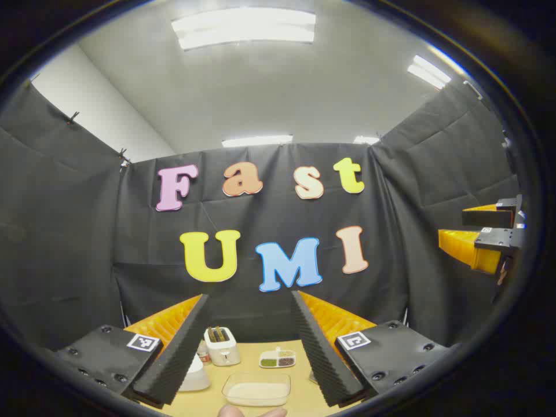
[request] Give an estimate of the distance between the spot at (186, 154) and the white chopstick holder seen at (222, 346). Report lengths in inches.
[reply] 56
[request] The white chopstick holder seen at (222, 346) is how far from the camera, in inches?
[reply] 23
[request] What's the distance to the spot at (270, 185) from the camera position, in inches?
[reply] 45
[request] Distance of the spot at (395, 180) from the lens, in inches?
[reply] 38
[request] Measured from the camera, is the spot at (214, 284) farther than the spot at (186, 154)?
[reply] no
[request] Please estimate how far the spot at (270, 185) lies from the spot at (214, 284). Report lengths in inches.
[reply] 30
